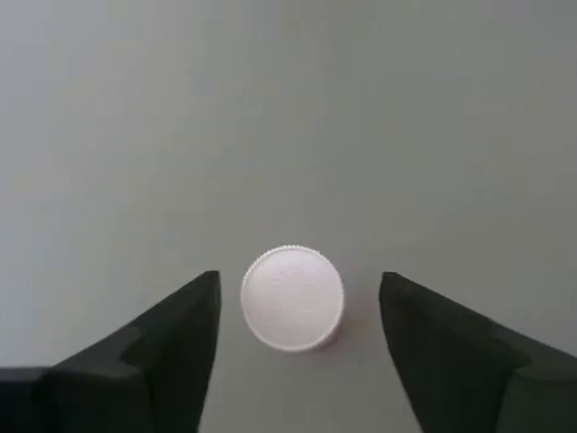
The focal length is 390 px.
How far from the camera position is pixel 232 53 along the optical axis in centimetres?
20.4

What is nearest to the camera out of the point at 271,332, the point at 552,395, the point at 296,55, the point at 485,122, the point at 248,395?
the point at 552,395

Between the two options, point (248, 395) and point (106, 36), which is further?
point (106, 36)

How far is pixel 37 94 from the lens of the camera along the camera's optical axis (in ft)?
0.70

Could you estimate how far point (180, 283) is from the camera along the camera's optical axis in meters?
0.17

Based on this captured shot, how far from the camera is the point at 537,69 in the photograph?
0.18 metres

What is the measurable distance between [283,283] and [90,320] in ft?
0.38

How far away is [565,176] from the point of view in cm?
16.1

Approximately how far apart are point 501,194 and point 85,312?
186 millimetres

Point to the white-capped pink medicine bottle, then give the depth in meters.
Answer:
(292, 297), 0.097 meters

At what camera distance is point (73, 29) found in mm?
227

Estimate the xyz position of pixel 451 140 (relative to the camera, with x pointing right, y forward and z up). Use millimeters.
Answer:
(70, 172, 33)

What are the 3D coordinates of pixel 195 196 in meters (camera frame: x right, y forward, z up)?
(-0.044, 0.181, 0.009)

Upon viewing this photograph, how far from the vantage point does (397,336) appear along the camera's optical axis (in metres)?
0.10

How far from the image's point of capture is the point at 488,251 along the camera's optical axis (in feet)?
0.51

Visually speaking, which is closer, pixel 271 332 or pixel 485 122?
pixel 271 332

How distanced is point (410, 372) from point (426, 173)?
0.10 meters

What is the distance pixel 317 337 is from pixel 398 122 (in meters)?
0.12
